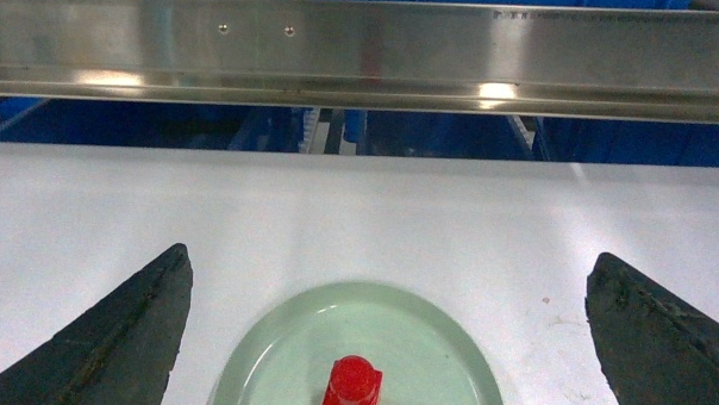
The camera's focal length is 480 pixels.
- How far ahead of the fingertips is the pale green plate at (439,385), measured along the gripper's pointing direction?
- 119 mm
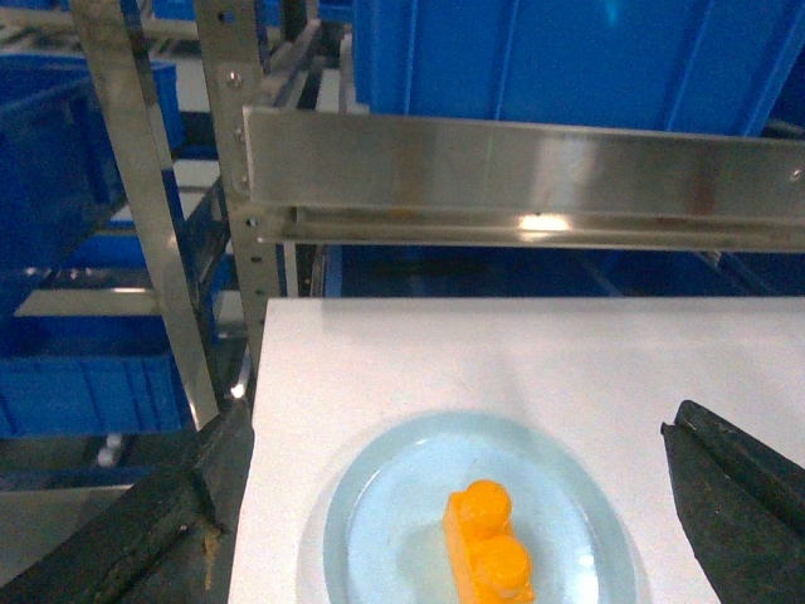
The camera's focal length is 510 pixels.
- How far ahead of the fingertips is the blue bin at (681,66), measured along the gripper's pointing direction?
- 320 mm
